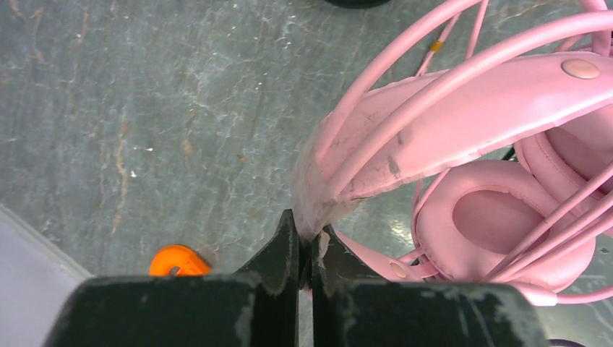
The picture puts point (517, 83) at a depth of 11 centimeters.
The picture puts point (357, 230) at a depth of 40 centimeters.
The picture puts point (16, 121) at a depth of 47 centimeters.
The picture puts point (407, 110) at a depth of 9 centimeters.
